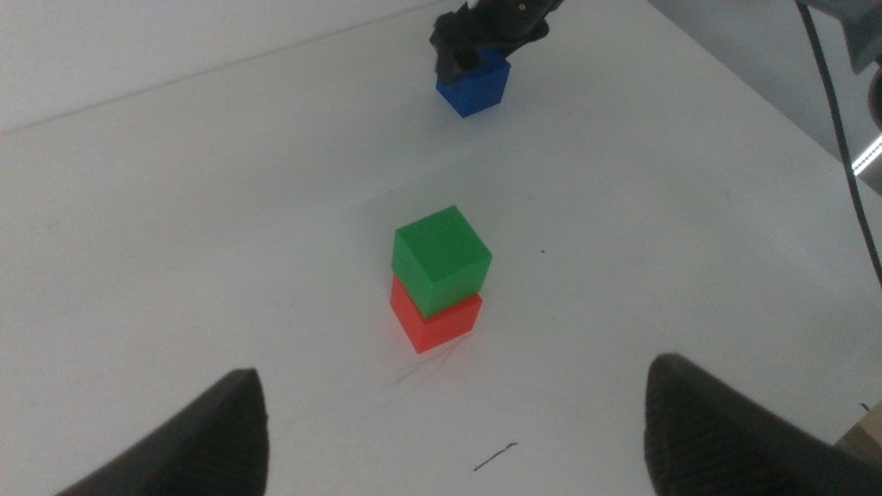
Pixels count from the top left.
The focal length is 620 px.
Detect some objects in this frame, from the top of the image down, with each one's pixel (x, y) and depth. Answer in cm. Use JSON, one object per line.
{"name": "green cube", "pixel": [438, 259], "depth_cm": 43.4}
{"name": "red cube", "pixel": [459, 318], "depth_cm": 48.5}

